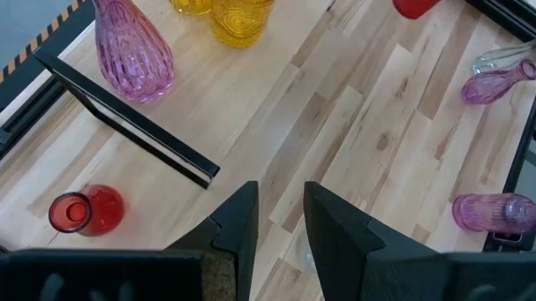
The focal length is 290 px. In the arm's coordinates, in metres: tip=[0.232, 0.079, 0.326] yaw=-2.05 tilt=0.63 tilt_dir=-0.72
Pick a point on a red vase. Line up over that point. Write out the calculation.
Red vase: at (85, 211)
Going straight down, the gripper lands at: (227, 213)
Offset right in the picture ≈ -0.164 m
Offset up in the picture ≈ -0.002 m
Picture right, in the arm's axes = (cos(yaw), sin(yaw)) = (cos(-2.05), sin(-2.05)) = (-0.461, -0.887)
Picture up, in the arm's axes = (-sin(yaw), cos(yaw)) = (0.887, -0.461)
Move = offset right * picture right + offset up * picture up = -0.164 * (-0.461, -0.887) + (-0.002) * (0.887, -0.461) = (0.074, 0.146) m
New position = tip + move = (0.232, 0.079) + (0.074, 0.146) = (0.306, 0.225) m
Distance to move = sqrt(0.074^2 + 0.146^2) = 0.164 m
Lined up before the move (within 0.02 m)? 0.164 >= 0.02, so no
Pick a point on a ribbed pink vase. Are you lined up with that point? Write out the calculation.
Ribbed pink vase: at (134, 50)
Going straight down, the gripper lands at: (227, 213)
Offset right in the picture ≈ -0.094 m
Offset up in the picture ≈ 0.125 m
Picture right, in the arm's axes = (cos(yaw), sin(yaw)) = (cos(-2.05), sin(-2.05)) = (-0.461, -0.887)
Picture up, in the arm's axes = (-sin(yaw), cos(yaw)) = (0.887, -0.461)
Move = offset right * picture right + offset up * picture up = -0.094 * (-0.461, -0.887) + 0.125 * (0.887, -0.461) = (0.154, 0.026) m
New position = tip + move = (0.232, 0.079) + (0.154, 0.026) = (0.386, 0.105) m
Distance to move = sqrt(0.154^2 + 0.026^2) = 0.156 m
Lined up (within 0.02 m)? 0.156 >= 0.02, so no
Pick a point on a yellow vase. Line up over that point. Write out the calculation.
Yellow vase: at (242, 2)
Going straight down, the gripper lands at: (227, 213)
Offset right in the picture ≈ -0.007 m (measured in the arm's xy plane; from this camera angle, the point appears right of the landing spot)
Offset up in the picture ≈ 0.181 m
Picture right, in the arm's axes = (cos(yaw), sin(yaw)) = (cos(-2.05), sin(-2.05)) = (-0.461, -0.887)
Picture up, in the arm's axes = (-sin(yaw), cos(yaw)) = (0.887, -0.461)
Move = offset right * picture right + offset up * picture up = -0.007 * (-0.461, -0.887) + 0.181 * (0.887, -0.461) = (0.164, -0.077) m
New position = tip + move = (0.232, 0.079) + (0.164, -0.077) = (0.396, 0.002) m
Distance to move = sqrt(0.164^2 + (-0.077)^2) = 0.181 m
Lined up before the move (within 0.02 m)? 0.181 >= 0.02, so no
